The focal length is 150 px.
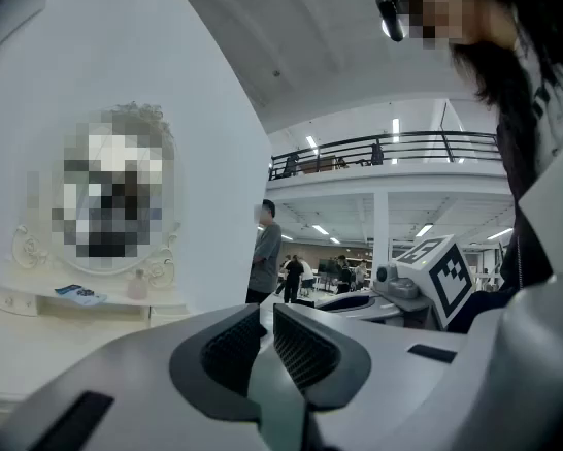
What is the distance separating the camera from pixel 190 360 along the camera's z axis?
0.138 ft

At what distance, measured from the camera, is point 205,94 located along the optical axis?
0.67m

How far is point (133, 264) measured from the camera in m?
0.44

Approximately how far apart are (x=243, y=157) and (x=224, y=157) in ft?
0.61

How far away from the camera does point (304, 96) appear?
139.00 inches

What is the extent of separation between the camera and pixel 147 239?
0.50 m

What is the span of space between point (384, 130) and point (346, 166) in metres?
2.66

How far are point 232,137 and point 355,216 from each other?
3.93 meters

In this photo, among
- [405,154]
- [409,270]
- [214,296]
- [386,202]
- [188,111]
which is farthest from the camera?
[405,154]

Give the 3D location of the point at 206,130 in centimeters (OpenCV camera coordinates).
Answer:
(-39.8, -52.0, 71.4)

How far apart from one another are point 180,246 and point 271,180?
331.2 cm

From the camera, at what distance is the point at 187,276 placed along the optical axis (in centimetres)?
66.1

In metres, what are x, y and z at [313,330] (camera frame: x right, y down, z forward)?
(0.016, 0.051, 0.066)

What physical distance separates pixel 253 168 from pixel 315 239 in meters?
4.92

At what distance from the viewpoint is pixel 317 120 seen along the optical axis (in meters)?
4.54

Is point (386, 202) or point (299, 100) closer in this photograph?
point (386, 202)

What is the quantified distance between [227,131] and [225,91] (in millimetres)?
298

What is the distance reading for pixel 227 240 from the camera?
2.957 ft

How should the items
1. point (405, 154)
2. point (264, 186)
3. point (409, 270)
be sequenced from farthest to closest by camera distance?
point (405, 154) > point (264, 186) > point (409, 270)

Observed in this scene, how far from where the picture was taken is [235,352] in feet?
0.24

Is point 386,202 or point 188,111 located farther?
point 386,202

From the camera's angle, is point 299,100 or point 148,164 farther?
point 299,100

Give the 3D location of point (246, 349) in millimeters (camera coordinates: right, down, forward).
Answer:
(-21, 80, 83)
